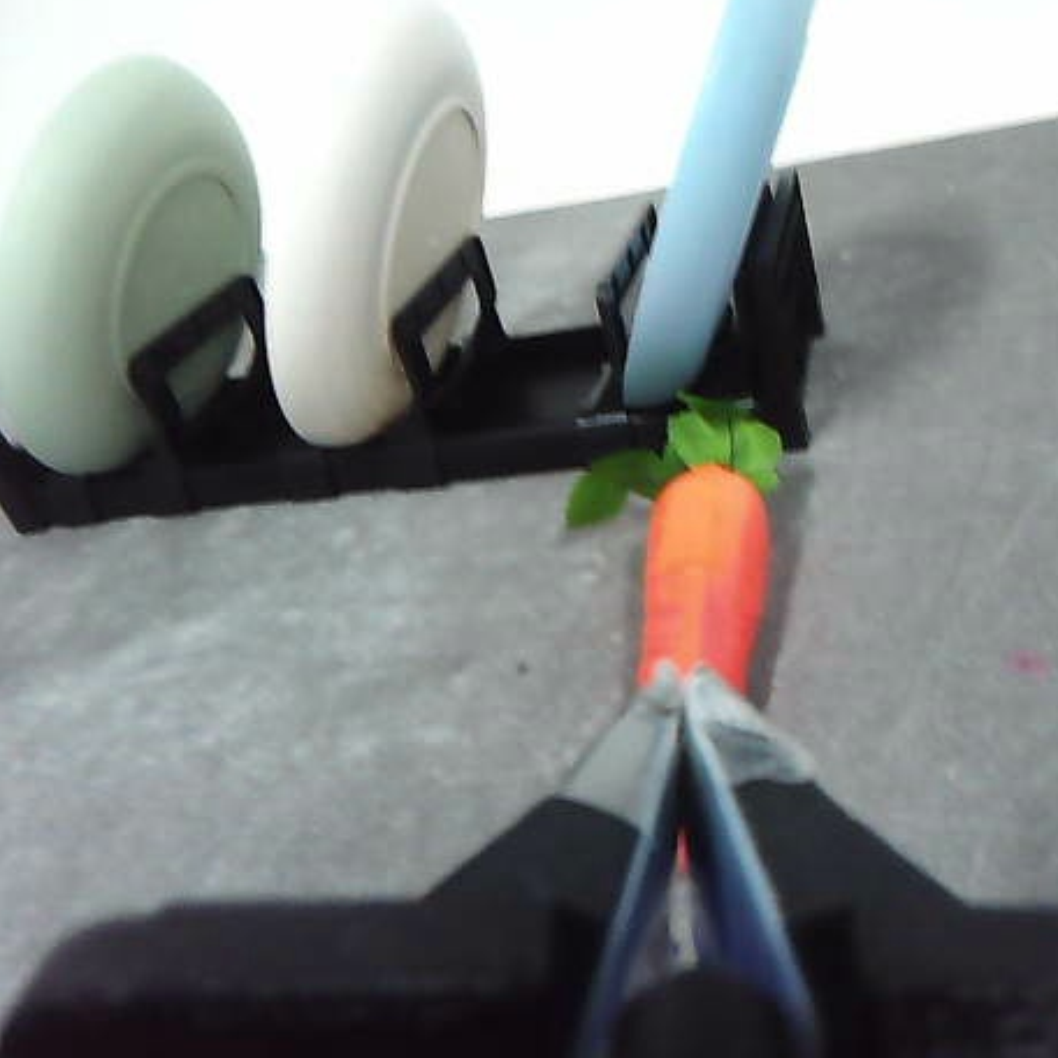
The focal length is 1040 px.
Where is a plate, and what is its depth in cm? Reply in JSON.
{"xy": [133, 209], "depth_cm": 42.9}
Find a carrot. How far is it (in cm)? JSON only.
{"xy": [708, 523], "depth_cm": 32.9}
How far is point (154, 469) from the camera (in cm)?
49.0
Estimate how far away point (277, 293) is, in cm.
38.3
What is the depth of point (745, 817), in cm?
9.3
